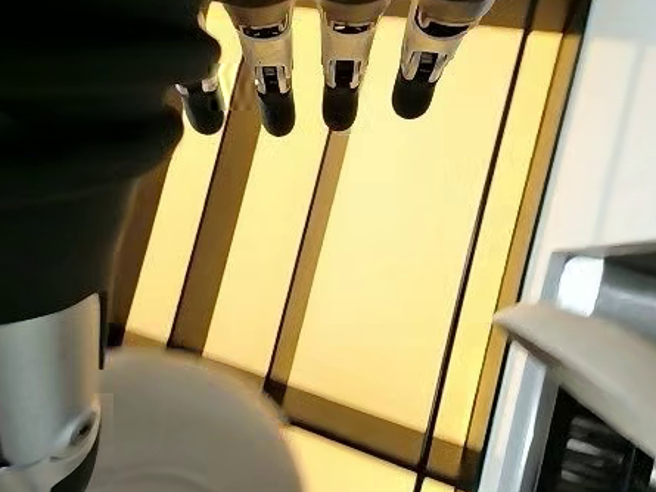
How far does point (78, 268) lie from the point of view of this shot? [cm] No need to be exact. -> Around 7 centimeters.
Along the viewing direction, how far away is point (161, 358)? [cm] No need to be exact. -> The camera is 18 centimeters from point (161, 358).
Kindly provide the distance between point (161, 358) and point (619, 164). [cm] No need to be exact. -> Approximately 79 centimeters.
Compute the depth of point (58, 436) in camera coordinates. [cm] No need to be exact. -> It's 8 centimeters away.
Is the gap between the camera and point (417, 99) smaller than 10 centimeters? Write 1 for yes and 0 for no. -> 0
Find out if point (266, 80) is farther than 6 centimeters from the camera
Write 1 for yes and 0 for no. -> 1
